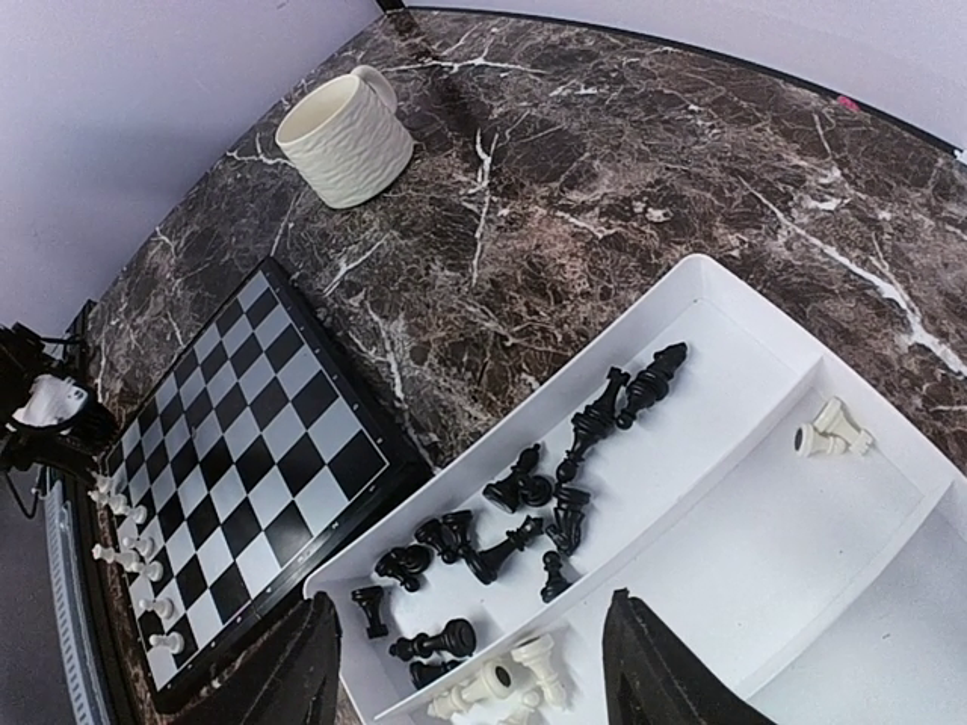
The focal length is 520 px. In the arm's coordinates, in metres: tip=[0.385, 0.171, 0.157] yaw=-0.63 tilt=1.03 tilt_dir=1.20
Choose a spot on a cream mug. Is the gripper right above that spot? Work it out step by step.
Cream mug: pixel (343, 139)
Going straight down, the gripper lands at: (600, 627)
Offset right in the picture ≈ -0.144 m
Offset up in the picture ≈ 0.345 m
Picture right, in the arm's axes = (cos(yaw), sin(yaw)) = (cos(-0.63), sin(-0.63)) = (0.808, -0.589)
Picture up, in the arm's axes = (-sin(yaw), cos(yaw)) = (0.589, 0.808)
Move = offset right × picture right + offset up × picture up = -0.144 × (0.808, -0.589) + 0.345 × (0.589, 0.808) = (0.087, 0.364) m
New position = tip + move = (0.385, 0.171) + (0.087, 0.364) = (0.472, 0.535) m
Length of the move = √(0.087² + 0.364²) = 0.374 m
Lined up (within 0.02 m)? 0.374 ≥ 0.02, so no
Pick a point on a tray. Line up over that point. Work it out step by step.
Tray: pixel (787, 565)
Going straight down, the gripper lands at: (600, 627)
Offset right in the picture ≈ 0.087 m
Offset up in the picture ≈ 0.014 m
Picture right, in the arm's axes = (cos(yaw), sin(yaw)) = (cos(-0.63), sin(-0.63)) = (0.808, -0.589)
Picture up, in the arm's axes = (-sin(yaw), cos(yaw)) = (0.589, 0.808)
Move = offset right × picture right + offset up × picture up = 0.087 × (0.808, -0.589) + 0.014 × (0.589, 0.808) = (0.079, -0.040) m
New position = tip + move = (0.385, 0.171) + (0.079, -0.040) = (0.464, 0.131) m
Length of the move = √(0.079² + (-0.040)²) = 0.089 m
Lined up to begin with (within 0.02 m)? 0.089 ≥ 0.02, so no
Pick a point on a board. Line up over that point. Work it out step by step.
Board: pixel (260, 453)
Going straight down, the gripper lands at: (600, 627)
Offset right in the picture ≈ -0.214 m
Offset up in the picture ≈ 0.111 m
Picture right, in the arm's axes = (cos(yaw), sin(yaw)) = (cos(-0.63), sin(-0.63)) = (0.808, -0.589)
Picture up, in the arm's axes = (-sin(yaw), cos(yaw)) = (0.589, 0.808)
Move = offset right × picture right + offset up × picture up = -0.214 × (0.808, -0.589) + 0.111 × (0.589, 0.808) = (-0.108, 0.216) m
New position = tip + move = (0.385, 0.171) + (-0.108, 0.216) = (0.277, 0.387) m
Length of the move = √((-0.108)² + 0.216²) = 0.241 m
Lined up to begin with (within 0.02 m)? 0.241 ≥ 0.02, so no
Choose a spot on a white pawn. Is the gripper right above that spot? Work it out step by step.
White pawn: pixel (173, 642)
Going straight down, the gripper lands at: (600, 627)
Offset right in the picture ≈ -0.283 m
Offset up in the picture ≈ -0.026 m
Picture right, in the arm's axes = (cos(yaw), sin(yaw)) = (cos(-0.63), sin(-0.63)) = (0.808, -0.589)
Picture up, in the arm's axes = (-sin(yaw), cos(yaw)) = (0.589, 0.808)
Move = offset right × picture right + offset up × picture up = -0.283 × (0.808, -0.589) + (-0.026) × (0.589, 0.808) = (-0.244, 0.146) m
New position = tip + move = (0.385, 0.171) + (-0.244, 0.146) = (0.141, 0.317) m
Length of the move = √((-0.244)² + 0.146²) = 0.284 m
Lined up (within 0.02 m)? 0.284 ≥ 0.02, so no
